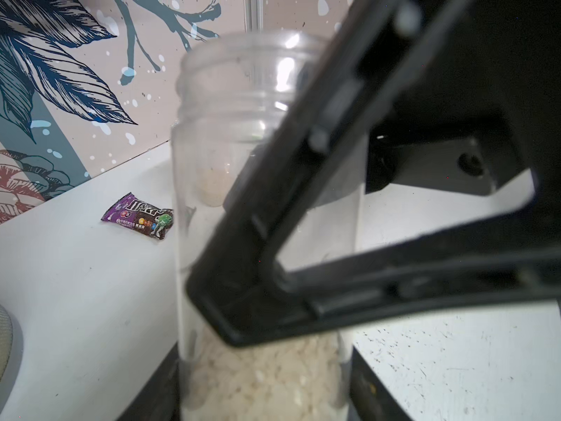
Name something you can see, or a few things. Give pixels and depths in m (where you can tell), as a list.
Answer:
- candy packet (138, 216): 0.347 m
- jar (236, 91)

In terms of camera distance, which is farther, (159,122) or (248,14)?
(248,14)

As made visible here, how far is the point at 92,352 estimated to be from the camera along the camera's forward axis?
0.232 metres

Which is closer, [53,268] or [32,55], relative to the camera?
[53,268]

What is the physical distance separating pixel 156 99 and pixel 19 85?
246 millimetres

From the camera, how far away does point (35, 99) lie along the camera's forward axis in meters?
0.374

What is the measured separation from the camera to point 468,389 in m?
0.233

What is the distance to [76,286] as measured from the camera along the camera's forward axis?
282 millimetres

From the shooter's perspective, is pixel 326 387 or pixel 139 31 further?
pixel 139 31

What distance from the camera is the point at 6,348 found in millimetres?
209

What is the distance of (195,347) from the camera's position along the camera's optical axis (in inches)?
2.63

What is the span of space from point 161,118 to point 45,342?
0.497 meters

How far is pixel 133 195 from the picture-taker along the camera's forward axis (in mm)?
388

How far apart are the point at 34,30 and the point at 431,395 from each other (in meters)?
0.701

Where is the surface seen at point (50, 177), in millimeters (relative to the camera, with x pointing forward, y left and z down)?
(422, 449, -61)

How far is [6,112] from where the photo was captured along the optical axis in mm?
349

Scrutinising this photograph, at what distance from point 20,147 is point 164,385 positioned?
547 millimetres

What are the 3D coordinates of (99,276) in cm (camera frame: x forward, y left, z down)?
(29.3, 23.9, 8.1)
